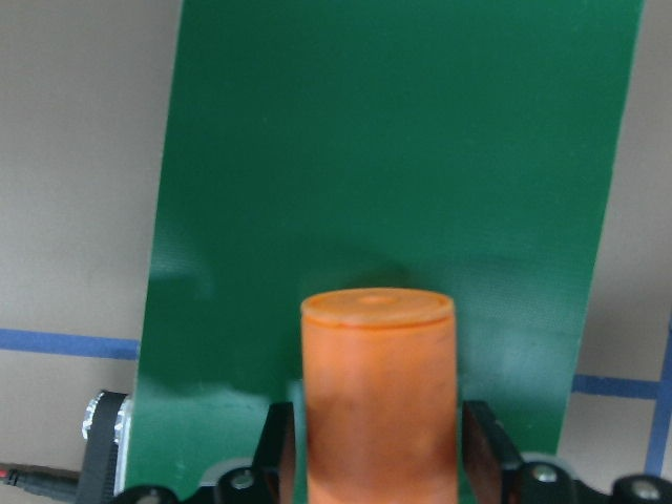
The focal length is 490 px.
How far away does pixel [2, 480] sit from the point where this was shot in centimetres? Digits only. -> 23.5
quick check: pixel [227, 184] or pixel [112, 151] closer to cam? -> pixel [227, 184]
Estimate the camera's range to pixel [519, 441]. [centimetres] Digits only. -> 12.8
Does pixel [55, 168] appear closer to the camera than pixel [446, 310] in this picture? Yes or no? -> no
Quick one: depth of pixel [652, 233] in centimetres? Digits only. -> 24.3
